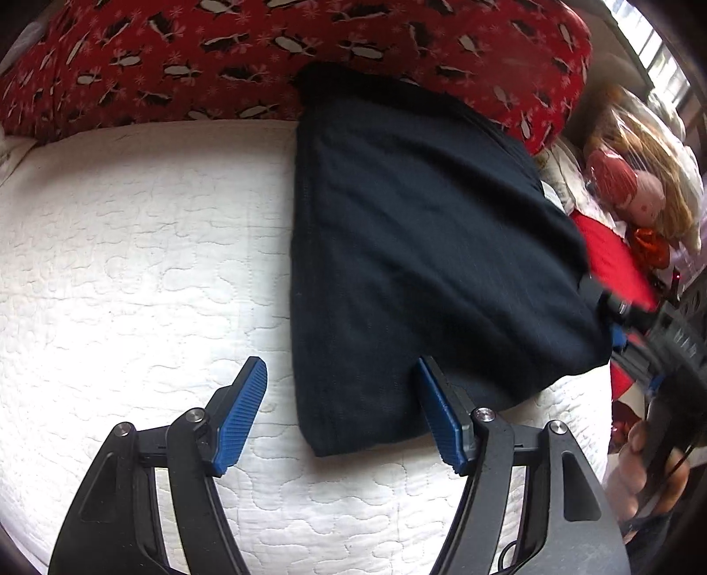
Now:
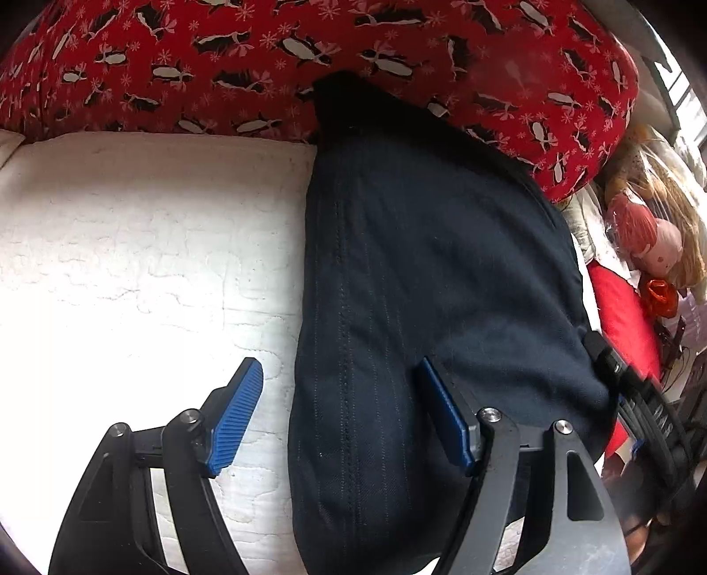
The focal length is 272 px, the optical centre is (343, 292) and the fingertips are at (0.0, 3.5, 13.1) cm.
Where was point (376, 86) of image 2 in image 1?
[353, 69]
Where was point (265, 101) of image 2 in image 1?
[263, 89]
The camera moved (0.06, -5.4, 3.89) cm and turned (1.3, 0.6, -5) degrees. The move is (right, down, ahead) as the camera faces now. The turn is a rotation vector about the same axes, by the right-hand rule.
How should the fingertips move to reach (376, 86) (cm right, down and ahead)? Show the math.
Match in image 1: (353, 69)
Lens distortion: too large to triangulate
Depth by eye ≈ 20.1 cm
Right of the camera ≈ 3.1 cm
Down from the camera ≈ -19.4 cm
From the fingertips = (right, down, depth) − fingertips = (3.1, -19.4, 20.1) − (0.0, 3.5, 13.1) = (3.1, -22.9, 7.0) cm
Would the fingertips close on that exact spot? no
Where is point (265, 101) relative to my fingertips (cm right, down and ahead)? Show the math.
Match in image 1: (263, 89)
Lens distortion: too large to triangulate
Depth by eye ≈ 21.3 cm
Right of the camera ≈ -7.7 cm
Down from the camera ≈ -18.9 cm
From the fingertips = (right, down, depth) − fingertips = (-7.7, -18.9, 21.3) − (0.0, 3.5, 13.1) = (-7.7, -22.4, 8.2) cm
Would the fingertips close on that exact spot? no
